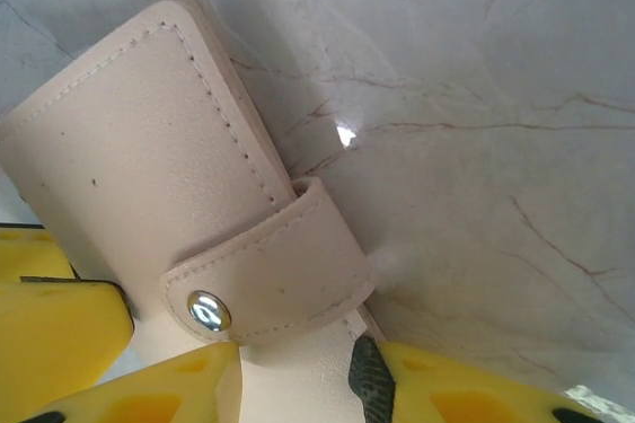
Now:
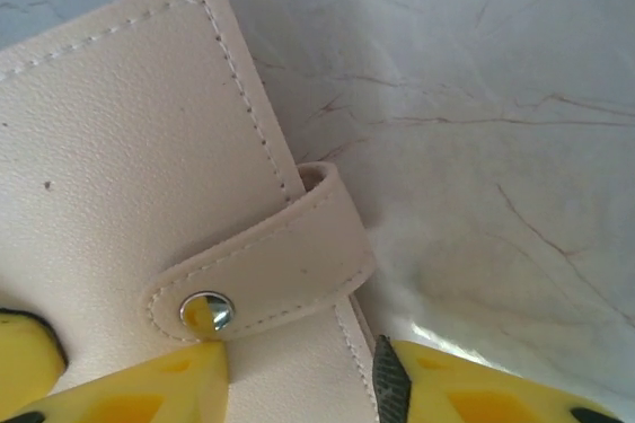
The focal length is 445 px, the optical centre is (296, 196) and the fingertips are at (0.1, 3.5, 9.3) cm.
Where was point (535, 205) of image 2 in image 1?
[555, 220]
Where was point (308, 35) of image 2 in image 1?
[290, 32]
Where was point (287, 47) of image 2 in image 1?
[267, 47]
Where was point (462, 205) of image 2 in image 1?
[472, 220]
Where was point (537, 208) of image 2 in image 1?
[558, 223]
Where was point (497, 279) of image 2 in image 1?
[512, 300]
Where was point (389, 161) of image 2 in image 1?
[388, 172]
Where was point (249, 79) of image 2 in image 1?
[223, 96]
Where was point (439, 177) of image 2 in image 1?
[444, 189]
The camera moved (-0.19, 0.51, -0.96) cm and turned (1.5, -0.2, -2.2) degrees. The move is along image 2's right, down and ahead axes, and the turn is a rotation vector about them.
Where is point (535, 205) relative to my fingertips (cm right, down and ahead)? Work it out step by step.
In image 1: (555, 220)
Lens distortion: small
Without the rotation = (555, 220) rotated by (-1.5, 0.2, 2.2) degrees = (556, 242)
Disparity in y = 242 − 205 = 37 px
Pixels from centre = 242 − 196 = 46 px
Depth = (focal length × move down − pixels from centre × move ahead) ÷ disparity = (445 × 0.51 − 46 × (-0.96)) ÷ 37 = (226.95 − (-44.16)) ÷ 37 = 271.11 ÷ 37 = 7.3 cm
Right of the camera = (x − centre x) × depth ÷ focal length = (535 − 296) × 7.3 ÷ 445 = 3.9 cm
Down from the camera = (y − centre y) × depth ÷ focal length = (205 − 196) × 7.3 ÷ 445 = 0.1 cm
From the fingertips = (right, down, depth) − fingertips = (3.9, 0.1, 7.3) − (0.1, 3.5, 9.3) = (3.8, -3.4, -2.0) cm
Is that point where the fingertips would close? no
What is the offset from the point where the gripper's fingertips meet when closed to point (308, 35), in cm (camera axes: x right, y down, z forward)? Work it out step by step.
In image 1: (290, 32)
Lens distortion: small
Without the rotation = (290, 32) rotated by (-1.5, 0.2, 2.2) degrees = (298, 45)
Disparity in x = 298 − 308 = -10 px
Pixels from centre = 298 − 296 = 2 px
Depth = (focal length × move right − pixels from centre × move ahead) ÷ disparity = (445 × (-0.19) − 2 × (-0.96)) ÷ (-10) = (-84.55 − (-1.92)) ÷ (-10) = -82.63 ÷ (-10) = 8.3 cm
Right of the camera = (x − centre x) × depth ÷ focal length = (308 − 296) × 8.3 ÷ 445 = 0.2 cm
Down from the camera = (y − centre y) × depth ÷ focal length = (35 − 196) × 8.3 ÷ 445 = -3.0 cm
From the fingertips = (right, down, depth) − fingertips = (0.2, -3.0, 8.3) − (0.1, 3.5, 9.3) = (0.1, -6.5, -1.0) cm
Is that point where the fingertips would close? no
